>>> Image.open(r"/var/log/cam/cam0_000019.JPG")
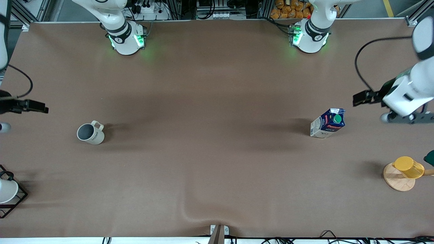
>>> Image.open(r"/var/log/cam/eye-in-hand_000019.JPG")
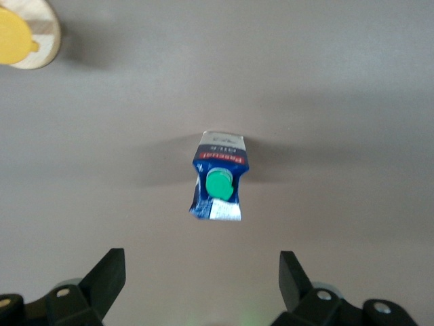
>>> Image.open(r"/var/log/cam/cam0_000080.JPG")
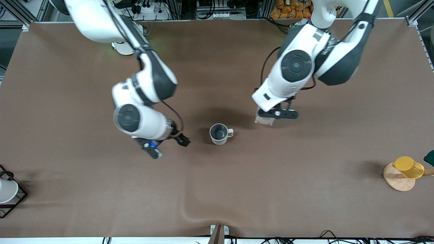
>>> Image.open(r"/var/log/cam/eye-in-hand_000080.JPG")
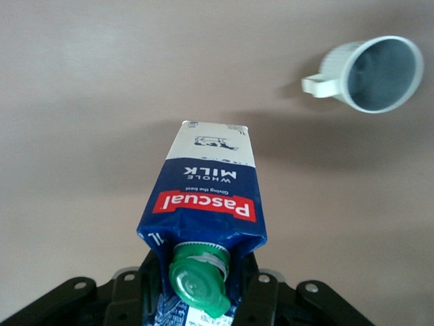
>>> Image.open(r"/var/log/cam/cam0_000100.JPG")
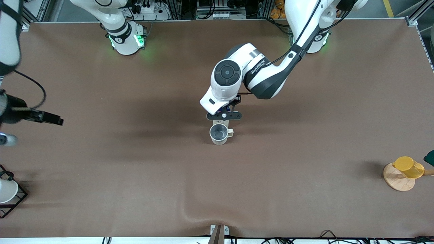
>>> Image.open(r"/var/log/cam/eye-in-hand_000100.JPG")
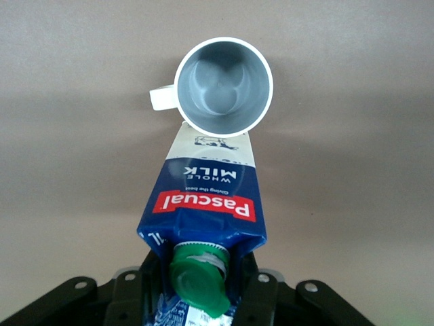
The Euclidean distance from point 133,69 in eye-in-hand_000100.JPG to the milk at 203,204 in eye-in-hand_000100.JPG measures 8.6 inches.
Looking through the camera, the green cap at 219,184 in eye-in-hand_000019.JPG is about 12.3 inches away.
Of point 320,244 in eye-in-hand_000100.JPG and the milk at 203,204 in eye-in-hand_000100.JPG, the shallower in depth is the milk at 203,204 in eye-in-hand_000100.JPG.
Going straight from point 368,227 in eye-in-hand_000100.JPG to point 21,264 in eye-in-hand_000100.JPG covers 20.4 inches.
